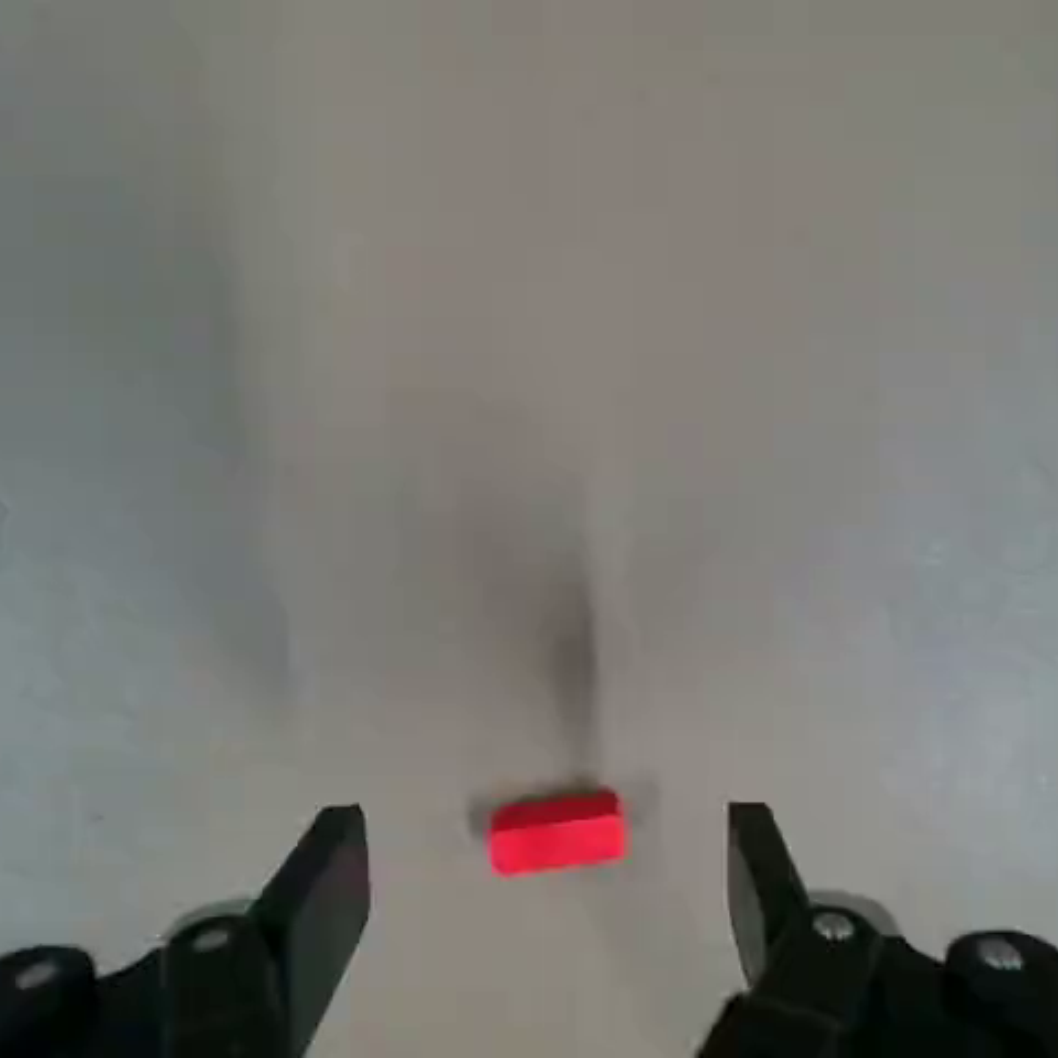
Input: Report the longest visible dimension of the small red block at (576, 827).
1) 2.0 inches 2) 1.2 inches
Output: 2) 1.2 inches
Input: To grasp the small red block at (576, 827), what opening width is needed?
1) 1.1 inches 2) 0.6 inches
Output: 2) 0.6 inches
